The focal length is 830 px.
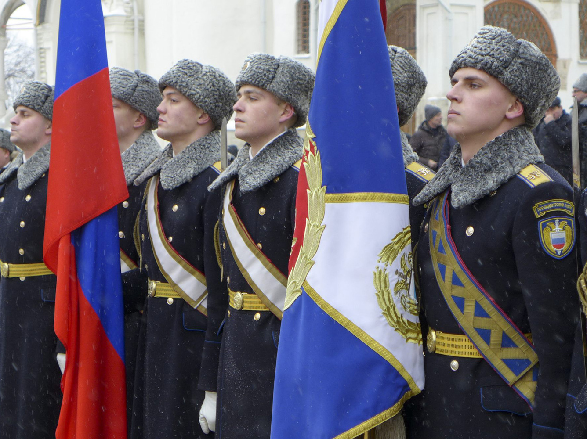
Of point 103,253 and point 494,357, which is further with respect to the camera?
point 103,253

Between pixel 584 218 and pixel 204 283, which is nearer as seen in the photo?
pixel 584 218

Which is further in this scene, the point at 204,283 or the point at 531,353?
the point at 204,283

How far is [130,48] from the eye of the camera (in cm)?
1755

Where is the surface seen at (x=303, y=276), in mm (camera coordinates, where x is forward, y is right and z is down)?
(2588, 32, 178)

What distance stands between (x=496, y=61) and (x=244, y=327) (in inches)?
57.2

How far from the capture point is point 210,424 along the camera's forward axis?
11.6 ft

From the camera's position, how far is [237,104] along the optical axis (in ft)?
11.7

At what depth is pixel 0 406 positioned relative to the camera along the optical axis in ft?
14.6

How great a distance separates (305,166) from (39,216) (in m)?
2.33

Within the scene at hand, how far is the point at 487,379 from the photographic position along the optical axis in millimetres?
2465

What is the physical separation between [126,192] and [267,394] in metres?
1.12

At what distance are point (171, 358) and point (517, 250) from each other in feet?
6.13

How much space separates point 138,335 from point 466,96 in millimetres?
2236

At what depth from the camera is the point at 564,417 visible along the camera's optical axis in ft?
7.47

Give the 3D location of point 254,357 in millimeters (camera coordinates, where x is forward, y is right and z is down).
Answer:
(3299, -157, 550)

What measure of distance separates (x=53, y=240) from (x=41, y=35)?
59.0ft

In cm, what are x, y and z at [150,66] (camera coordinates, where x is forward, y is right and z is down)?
(1603, -276, -297)

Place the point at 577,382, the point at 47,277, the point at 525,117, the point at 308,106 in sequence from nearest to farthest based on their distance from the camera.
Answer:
the point at 577,382
the point at 525,117
the point at 308,106
the point at 47,277

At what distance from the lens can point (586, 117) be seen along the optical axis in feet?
26.9

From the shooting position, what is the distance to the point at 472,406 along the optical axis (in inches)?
98.3

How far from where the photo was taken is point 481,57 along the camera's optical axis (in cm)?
256

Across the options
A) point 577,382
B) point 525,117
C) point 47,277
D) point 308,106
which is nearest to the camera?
point 577,382
